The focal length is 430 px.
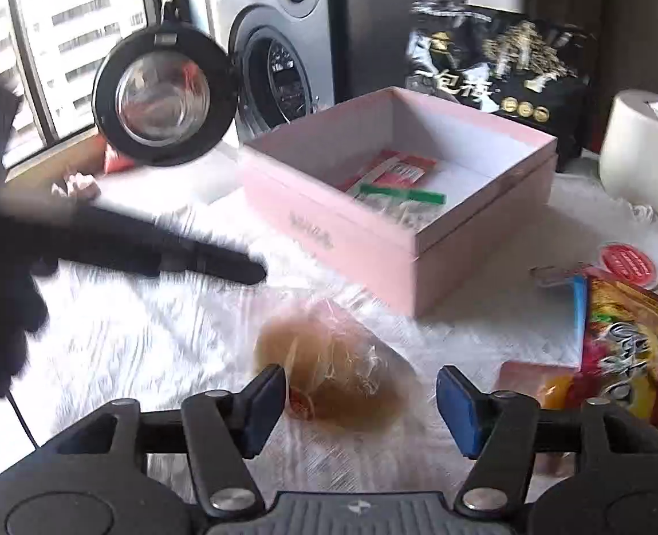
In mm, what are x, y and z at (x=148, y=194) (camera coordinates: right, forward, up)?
(-712, 1561, 286)

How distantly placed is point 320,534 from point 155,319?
25.9cm

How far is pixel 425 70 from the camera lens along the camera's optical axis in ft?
1.589

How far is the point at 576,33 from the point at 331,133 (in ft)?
0.900

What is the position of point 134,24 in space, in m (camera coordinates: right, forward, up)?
(-0.998, 1.733, 1.210)

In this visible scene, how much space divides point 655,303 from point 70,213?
30.6 cm

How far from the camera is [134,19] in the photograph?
1717 millimetres

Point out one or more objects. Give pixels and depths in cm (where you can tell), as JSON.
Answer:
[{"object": "white cloth", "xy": [137, 333], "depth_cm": 27.1}, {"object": "pink box", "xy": [400, 184], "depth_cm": 37.9}, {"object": "bun", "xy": [334, 370]}]

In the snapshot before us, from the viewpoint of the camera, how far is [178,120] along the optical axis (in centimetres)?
127.9

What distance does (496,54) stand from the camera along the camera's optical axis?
0.407 m

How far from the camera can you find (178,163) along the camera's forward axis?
1.337m

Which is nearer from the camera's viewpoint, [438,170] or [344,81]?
[438,170]

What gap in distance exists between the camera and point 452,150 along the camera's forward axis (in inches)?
16.08

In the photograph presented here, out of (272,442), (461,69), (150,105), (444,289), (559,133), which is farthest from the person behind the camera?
(150,105)

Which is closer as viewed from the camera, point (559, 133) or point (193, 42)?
point (559, 133)

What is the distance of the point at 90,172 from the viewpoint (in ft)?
5.743

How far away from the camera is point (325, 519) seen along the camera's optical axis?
0.052 metres

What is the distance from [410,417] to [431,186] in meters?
0.241
